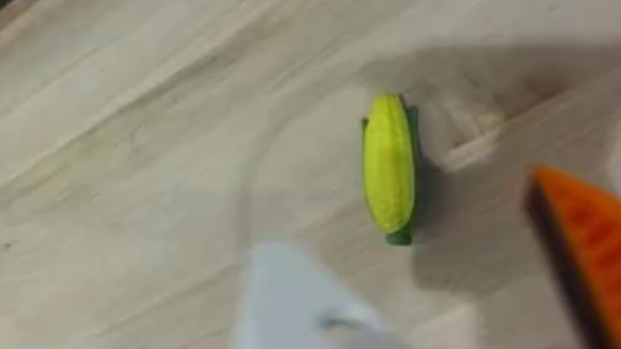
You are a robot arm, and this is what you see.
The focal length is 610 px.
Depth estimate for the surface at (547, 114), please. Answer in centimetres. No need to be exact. ~38 cm
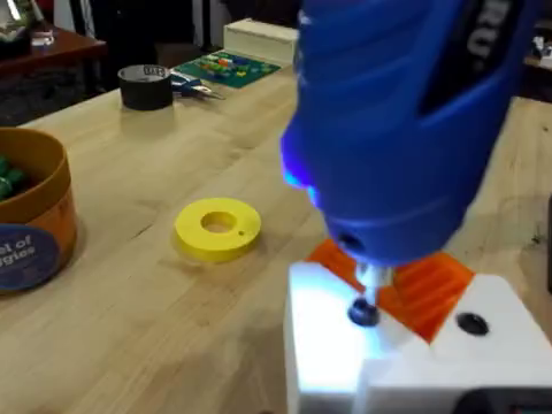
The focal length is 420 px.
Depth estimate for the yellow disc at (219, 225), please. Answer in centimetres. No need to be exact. ~45 cm
